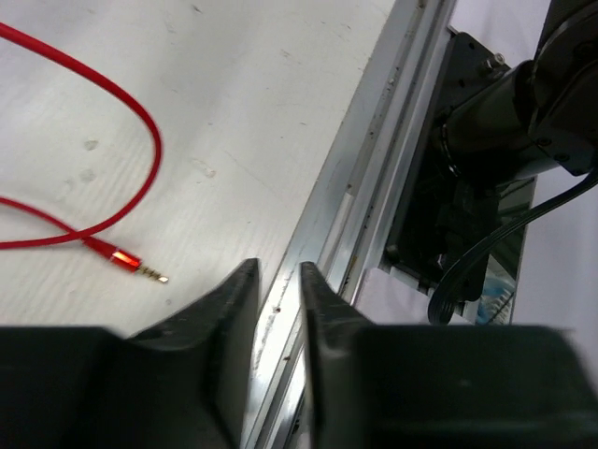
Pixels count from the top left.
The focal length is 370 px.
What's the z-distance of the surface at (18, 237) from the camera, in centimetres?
I'd estimate 14.9 cm.
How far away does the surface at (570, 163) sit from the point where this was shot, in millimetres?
The camera is 180 mm from the surface at (570, 163).
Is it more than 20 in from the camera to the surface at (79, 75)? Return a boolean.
False
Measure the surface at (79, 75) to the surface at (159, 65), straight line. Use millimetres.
It comes to 38 mm.
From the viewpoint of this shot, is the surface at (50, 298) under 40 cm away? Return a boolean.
True
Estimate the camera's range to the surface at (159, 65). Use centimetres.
Approximately 18.9 cm.
